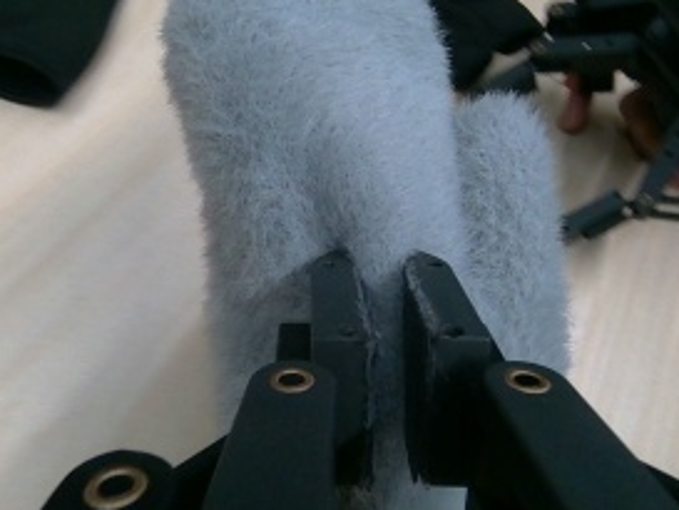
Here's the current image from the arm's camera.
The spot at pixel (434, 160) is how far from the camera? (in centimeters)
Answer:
13.6 cm.
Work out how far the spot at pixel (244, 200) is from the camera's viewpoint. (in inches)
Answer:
4.9 in.
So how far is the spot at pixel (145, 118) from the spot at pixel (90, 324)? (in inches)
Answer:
4.2 in.
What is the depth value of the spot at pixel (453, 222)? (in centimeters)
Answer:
13.3 cm.
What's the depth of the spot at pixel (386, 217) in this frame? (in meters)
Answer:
0.119 m.
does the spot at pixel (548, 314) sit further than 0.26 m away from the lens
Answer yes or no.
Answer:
No.
